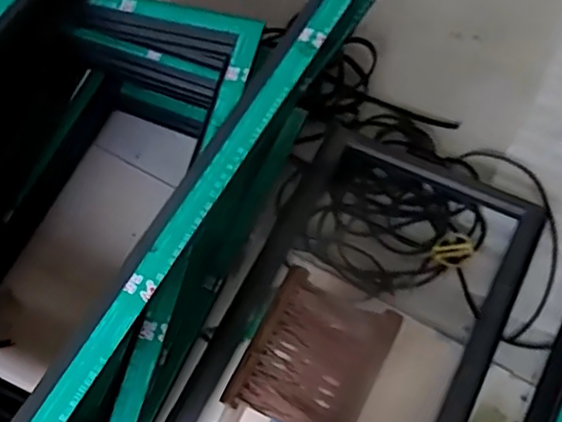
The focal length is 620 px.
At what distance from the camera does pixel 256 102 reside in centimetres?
108.6

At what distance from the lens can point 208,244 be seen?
4.246 feet

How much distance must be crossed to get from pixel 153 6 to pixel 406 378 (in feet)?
3.312

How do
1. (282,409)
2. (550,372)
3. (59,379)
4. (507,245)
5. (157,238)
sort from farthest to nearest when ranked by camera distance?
(507,245)
(550,372)
(282,409)
(157,238)
(59,379)

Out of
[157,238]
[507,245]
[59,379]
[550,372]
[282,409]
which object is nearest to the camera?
[59,379]

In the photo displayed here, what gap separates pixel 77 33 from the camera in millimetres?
1448

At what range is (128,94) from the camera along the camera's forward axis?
1.714 metres

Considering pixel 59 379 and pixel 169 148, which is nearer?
pixel 59 379

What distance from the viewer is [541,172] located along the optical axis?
1.778 meters

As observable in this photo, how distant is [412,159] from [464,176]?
0.458 ft

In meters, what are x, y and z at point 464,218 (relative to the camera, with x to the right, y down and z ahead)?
(0.460, 0.028, 1.697)

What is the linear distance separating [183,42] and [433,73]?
2.740ft

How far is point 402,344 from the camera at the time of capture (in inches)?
59.65

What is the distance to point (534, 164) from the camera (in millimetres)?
1792

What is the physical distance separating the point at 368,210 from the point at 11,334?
0.967 meters

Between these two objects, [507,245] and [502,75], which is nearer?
[507,245]

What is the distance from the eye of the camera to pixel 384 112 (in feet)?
6.042

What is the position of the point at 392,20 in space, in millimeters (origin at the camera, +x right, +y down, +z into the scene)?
(318, -564, 2015)

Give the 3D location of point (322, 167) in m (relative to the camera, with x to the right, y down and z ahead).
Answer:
(0.098, -0.107, 1.676)

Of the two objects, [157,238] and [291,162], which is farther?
[291,162]

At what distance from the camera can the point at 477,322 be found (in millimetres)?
1521

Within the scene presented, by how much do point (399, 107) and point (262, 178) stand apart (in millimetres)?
529

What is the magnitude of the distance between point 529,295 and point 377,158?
1.668ft
